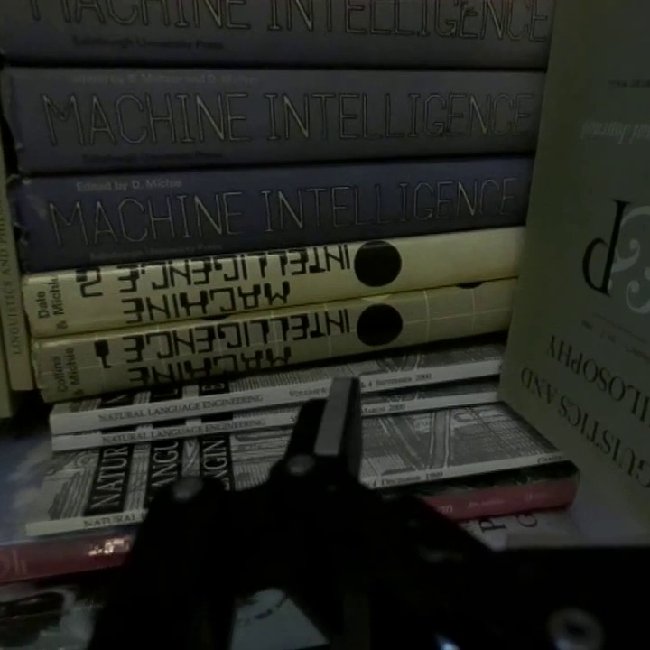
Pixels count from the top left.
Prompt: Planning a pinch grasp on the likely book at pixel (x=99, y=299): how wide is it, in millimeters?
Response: The likely book at pixel (x=99, y=299): about 26 mm.

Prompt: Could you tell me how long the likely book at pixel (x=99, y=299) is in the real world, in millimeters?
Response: 227 mm.

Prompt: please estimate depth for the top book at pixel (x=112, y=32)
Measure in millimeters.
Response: Roughly 233 mm from the viewpoint.

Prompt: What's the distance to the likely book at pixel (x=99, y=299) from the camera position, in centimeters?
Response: The camera is 26.4 cm from the likely book at pixel (x=99, y=299).

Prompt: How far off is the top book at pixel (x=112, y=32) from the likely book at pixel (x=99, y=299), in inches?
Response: Straight line: 4.2 in.

